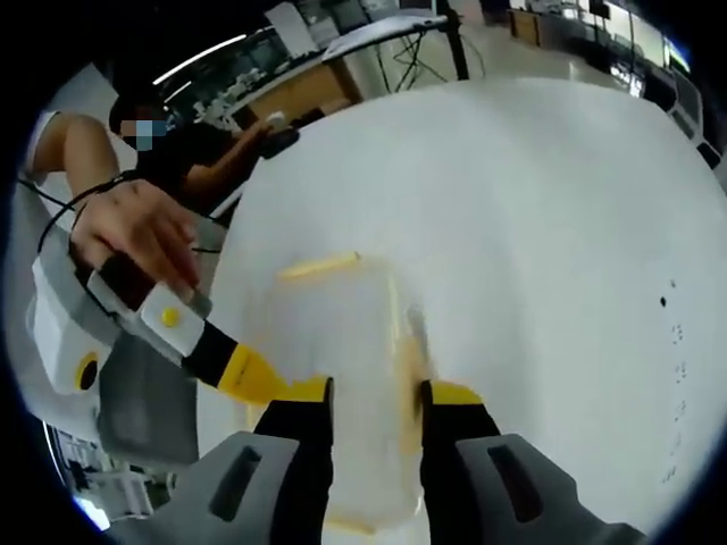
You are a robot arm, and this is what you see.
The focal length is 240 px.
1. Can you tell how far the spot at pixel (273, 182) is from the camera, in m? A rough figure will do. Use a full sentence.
From where the picture was taken, the spot at pixel (273, 182) is about 0.38 metres away.
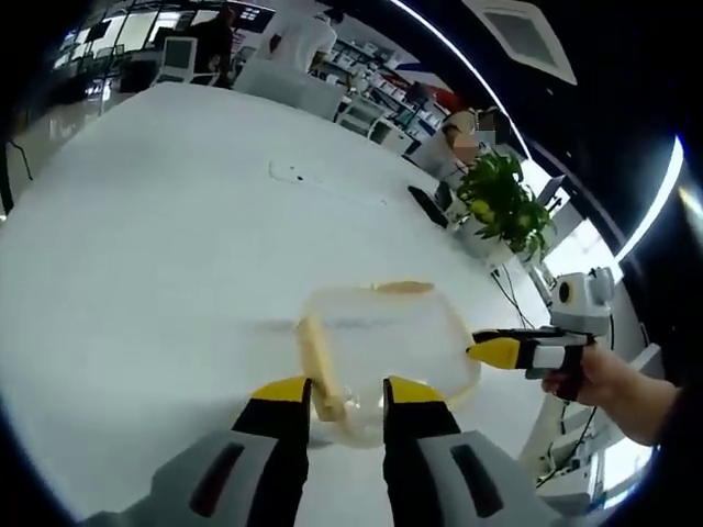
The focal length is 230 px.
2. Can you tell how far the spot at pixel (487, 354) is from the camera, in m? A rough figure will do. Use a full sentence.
From where the picture was taken, the spot at pixel (487, 354) is about 0.17 metres away.
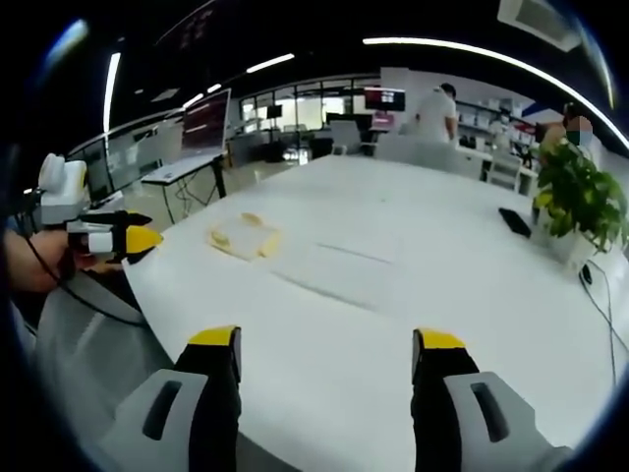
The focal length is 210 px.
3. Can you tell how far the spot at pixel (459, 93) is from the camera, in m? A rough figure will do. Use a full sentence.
From where the picture was taken, the spot at pixel (459, 93) is about 3.36 metres away.
